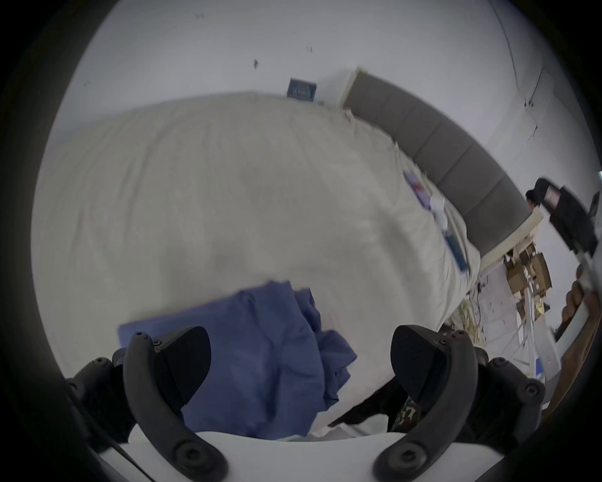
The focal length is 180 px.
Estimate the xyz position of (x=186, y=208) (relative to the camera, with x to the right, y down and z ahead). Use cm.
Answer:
(-18.4, -5.4, 24.4)

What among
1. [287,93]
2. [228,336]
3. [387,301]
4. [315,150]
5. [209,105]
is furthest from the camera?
[287,93]

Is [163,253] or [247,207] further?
[247,207]

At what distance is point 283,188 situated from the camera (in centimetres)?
33.1

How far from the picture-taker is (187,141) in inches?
12.98

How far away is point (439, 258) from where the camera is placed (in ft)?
1.25

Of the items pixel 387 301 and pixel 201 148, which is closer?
pixel 387 301

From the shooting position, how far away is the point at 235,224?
25.9 centimetres

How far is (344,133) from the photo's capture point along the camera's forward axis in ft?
1.97

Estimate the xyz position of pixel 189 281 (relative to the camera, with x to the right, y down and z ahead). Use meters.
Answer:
(-0.143, 0.051, 0.194)

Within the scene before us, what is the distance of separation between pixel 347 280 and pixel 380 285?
0.219 ft

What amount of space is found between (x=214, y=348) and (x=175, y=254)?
0.444 ft

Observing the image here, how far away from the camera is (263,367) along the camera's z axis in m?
0.16

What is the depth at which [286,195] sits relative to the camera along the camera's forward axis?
0.32m

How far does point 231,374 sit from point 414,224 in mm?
506

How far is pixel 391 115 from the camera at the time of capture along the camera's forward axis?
0.64m

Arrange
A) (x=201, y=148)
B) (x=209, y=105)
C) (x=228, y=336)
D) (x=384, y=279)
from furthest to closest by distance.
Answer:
(x=209, y=105), (x=201, y=148), (x=384, y=279), (x=228, y=336)

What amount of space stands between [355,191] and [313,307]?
0.987ft

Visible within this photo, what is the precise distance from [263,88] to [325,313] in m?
1.11

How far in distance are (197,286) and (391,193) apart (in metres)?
0.51

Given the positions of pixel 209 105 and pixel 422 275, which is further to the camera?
pixel 209 105

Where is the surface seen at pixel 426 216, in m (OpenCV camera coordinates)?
(0.395, -0.081, 0.468)

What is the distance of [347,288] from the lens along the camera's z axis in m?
0.26
